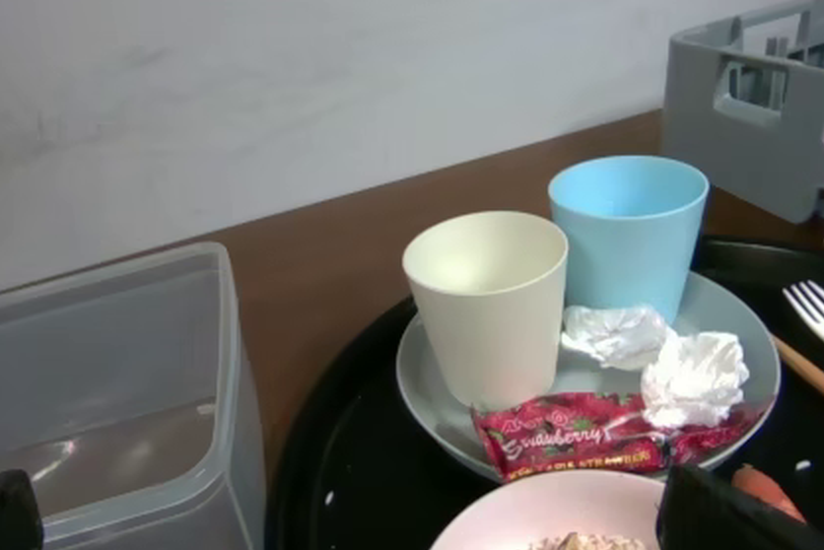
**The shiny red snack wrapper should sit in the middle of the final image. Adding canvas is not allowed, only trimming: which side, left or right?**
left

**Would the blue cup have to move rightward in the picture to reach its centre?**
no

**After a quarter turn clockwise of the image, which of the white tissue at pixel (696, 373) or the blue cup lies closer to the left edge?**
the white tissue

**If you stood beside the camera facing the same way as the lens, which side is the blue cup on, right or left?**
right

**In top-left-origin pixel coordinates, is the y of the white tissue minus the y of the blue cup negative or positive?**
positive

